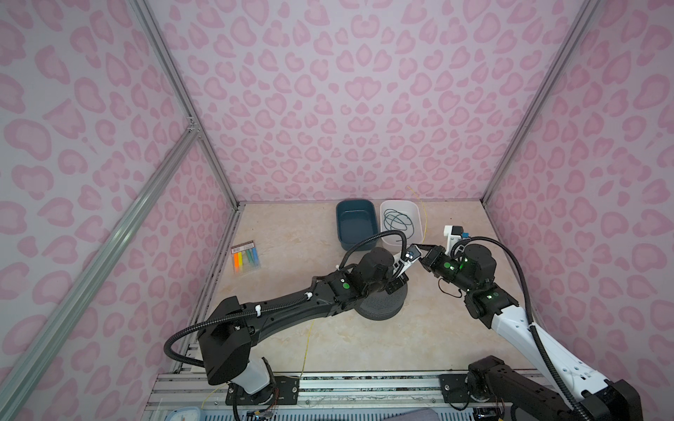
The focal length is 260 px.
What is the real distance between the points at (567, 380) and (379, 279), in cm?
35.0
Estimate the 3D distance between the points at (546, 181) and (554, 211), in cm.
10.9
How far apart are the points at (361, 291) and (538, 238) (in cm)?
76.1
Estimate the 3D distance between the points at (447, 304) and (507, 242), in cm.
44.1
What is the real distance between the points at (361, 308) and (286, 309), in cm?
40.8
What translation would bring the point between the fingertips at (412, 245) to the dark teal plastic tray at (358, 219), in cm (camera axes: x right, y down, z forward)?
-14.1, -8.6, 40.1
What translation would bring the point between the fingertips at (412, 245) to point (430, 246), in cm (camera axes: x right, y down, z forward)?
3.8, -0.2, -4.7
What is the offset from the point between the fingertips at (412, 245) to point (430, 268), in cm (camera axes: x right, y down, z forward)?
2.3, 5.1, -9.6
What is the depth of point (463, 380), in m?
0.76
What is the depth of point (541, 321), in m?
0.92
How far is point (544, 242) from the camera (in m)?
0.92
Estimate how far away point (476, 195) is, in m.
1.26
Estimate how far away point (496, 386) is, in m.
0.61
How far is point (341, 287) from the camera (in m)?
0.56
